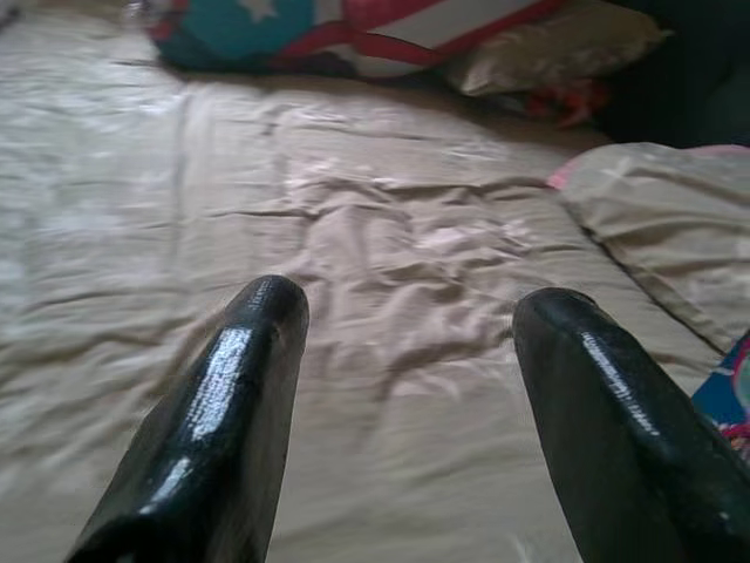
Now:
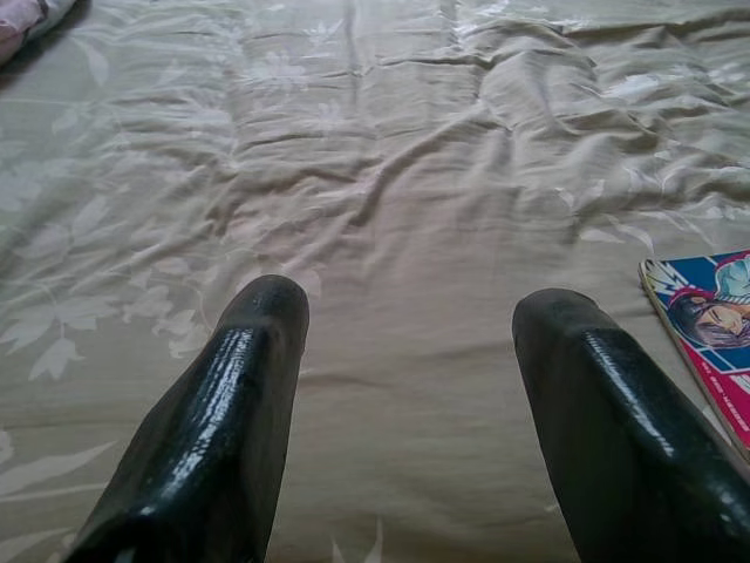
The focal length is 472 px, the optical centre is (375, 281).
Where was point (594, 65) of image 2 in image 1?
[410, 218]
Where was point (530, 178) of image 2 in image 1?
[346, 333]
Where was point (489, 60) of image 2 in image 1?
[315, 212]
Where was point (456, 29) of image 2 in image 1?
[287, 182]
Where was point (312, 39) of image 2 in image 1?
[135, 188]
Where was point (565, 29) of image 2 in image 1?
[384, 186]
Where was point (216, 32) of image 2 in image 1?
[24, 176]
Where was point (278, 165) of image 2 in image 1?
[68, 330]
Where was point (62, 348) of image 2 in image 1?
out of view
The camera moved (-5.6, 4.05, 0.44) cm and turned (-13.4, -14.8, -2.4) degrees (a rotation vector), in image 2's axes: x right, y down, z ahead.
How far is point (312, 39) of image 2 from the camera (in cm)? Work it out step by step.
Same point in image 1: (135, 188)
Lens distortion: small
With the camera's turn undone = (135, 188) rotated by (13.4, 14.8, 2.4) degrees = (268, 72)
Parallax in x = 268 - 312 = -44 px
Pixels from centre = 268 - 375 = -107 px
Depth = (focal length × move right - pixels from centre × move ahead) / parallax = (472 × (-5.6) - (-107) × 0.44) / (-44) = (-2643.2 - (-47.08)) / (-44) = -2596.12 / (-44) = 59.0 cm
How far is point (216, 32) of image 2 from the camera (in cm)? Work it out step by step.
Same point in image 1: (24, 176)
Lens distortion: small
With the camera's turn undone = (24, 176) rotated by (13.4, 14.8, 2.4) degrees = (173, 64)
Parallax in x = 173 - 216 = -43 px
Pixels from centre = 173 - 375 = -202 px
Depth = (focal length × move right - pixels from centre × move ahead) / parallax = (472 × (-5.6) - (-202) × 0.44) / (-43) = (-2643.2 - (-88.88)) / (-43) = -2554.32 / (-43) = 59.4 cm
